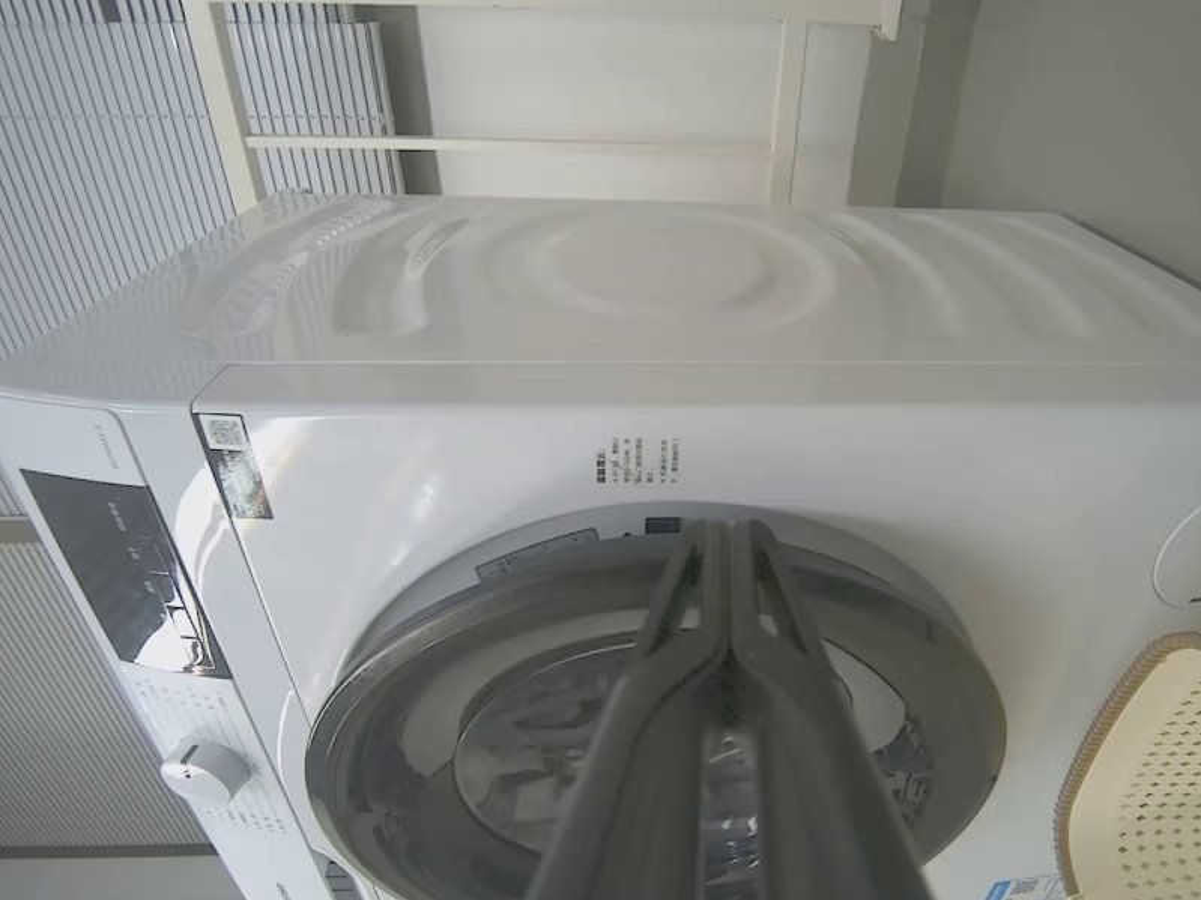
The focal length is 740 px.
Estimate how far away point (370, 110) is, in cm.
120.3
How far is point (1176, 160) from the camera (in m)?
0.66
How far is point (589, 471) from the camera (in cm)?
41.2
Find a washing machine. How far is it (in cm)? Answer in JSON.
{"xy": [372, 445], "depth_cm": 39.7}
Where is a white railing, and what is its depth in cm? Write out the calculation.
Position in the image: (792, 5)
Opposite edges: (193, 45), (804, 45)
Size in pixels = 804 - 193 = 611 px
Physical size ~ 88.2 cm
Depth = focal length * physical size / size in pixels = 740 * 88.2 / 611 = 106.8 cm
